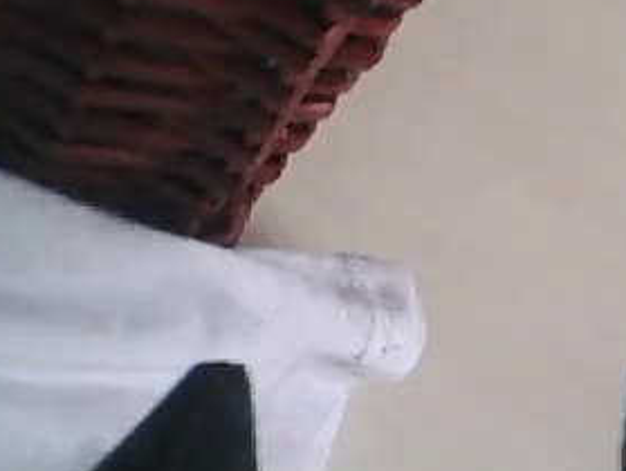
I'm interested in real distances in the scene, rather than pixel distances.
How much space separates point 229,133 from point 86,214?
0.076 m

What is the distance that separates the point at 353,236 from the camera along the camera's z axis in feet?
1.221

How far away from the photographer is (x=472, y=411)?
13.96 inches

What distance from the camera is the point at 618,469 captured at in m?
0.103

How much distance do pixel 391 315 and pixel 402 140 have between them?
0.071m

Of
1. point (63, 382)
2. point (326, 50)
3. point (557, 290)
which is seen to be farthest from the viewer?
point (557, 290)

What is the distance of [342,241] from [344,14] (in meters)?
0.169

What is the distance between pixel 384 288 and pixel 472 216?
0.157 feet

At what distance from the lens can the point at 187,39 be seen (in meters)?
0.227

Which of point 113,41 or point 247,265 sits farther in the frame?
point 247,265

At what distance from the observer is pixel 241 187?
0.280m

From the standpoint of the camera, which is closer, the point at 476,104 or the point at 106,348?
the point at 106,348

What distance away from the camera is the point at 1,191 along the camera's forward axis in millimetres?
312

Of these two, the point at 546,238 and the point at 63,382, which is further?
the point at 546,238

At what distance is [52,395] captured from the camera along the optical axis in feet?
1.042

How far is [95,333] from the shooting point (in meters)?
0.328

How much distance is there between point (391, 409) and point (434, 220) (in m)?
0.072

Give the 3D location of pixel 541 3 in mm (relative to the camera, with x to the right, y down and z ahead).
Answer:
(97, -98, 456)

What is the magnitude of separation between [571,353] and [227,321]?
120 millimetres

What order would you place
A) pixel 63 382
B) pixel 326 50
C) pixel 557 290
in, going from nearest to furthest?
pixel 326 50 < pixel 63 382 < pixel 557 290

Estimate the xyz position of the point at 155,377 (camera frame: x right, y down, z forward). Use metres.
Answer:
(-0.044, 0.040, 0.328)

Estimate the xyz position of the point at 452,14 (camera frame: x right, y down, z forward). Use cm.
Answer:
(5.5, -8.9, 43.6)

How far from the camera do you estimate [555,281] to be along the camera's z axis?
1.276 ft
